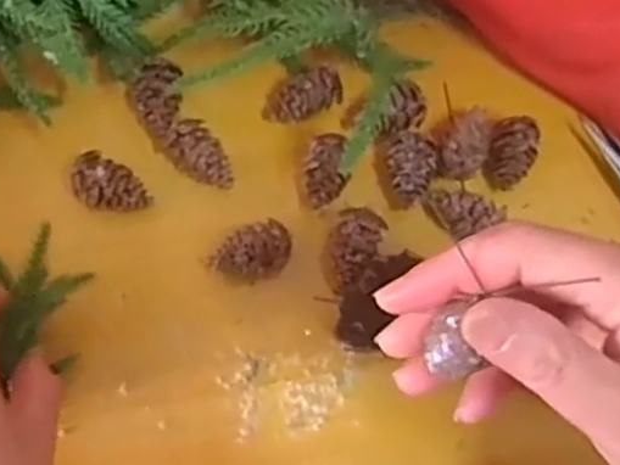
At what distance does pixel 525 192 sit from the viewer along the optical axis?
0.431 meters

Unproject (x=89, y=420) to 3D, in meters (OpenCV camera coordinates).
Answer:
(-0.091, 0.077, 0.358)

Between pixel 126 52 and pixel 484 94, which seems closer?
pixel 126 52

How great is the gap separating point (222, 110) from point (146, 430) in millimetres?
156

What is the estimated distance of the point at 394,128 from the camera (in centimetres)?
40.9

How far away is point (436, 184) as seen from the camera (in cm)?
42.1

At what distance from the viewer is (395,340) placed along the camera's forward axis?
0.896 feet

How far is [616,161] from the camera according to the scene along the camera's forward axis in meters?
0.427

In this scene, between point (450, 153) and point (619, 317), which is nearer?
point (619, 317)

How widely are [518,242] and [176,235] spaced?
0.197m

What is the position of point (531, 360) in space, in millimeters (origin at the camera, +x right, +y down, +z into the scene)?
(58, 34, 232)

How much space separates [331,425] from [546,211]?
15.0 centimetres

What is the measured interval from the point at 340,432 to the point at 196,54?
0.192 meters

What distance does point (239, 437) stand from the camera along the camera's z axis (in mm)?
369

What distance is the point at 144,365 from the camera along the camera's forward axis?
1.221 feet

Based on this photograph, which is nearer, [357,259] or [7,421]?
[7,421]

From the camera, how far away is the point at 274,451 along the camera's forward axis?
0.371m

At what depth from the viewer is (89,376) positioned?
365mm

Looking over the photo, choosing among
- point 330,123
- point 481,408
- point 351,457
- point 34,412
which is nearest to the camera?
point 481,408

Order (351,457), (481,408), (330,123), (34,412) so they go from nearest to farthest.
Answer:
1. (481,408)
2. (34,412)
3. (351,457)
4. (330,123)

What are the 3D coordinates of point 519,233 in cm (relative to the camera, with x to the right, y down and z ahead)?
(5.6, 0.0, 23.8)

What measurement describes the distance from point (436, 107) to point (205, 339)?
0.523ft

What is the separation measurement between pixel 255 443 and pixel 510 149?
178 millimetres
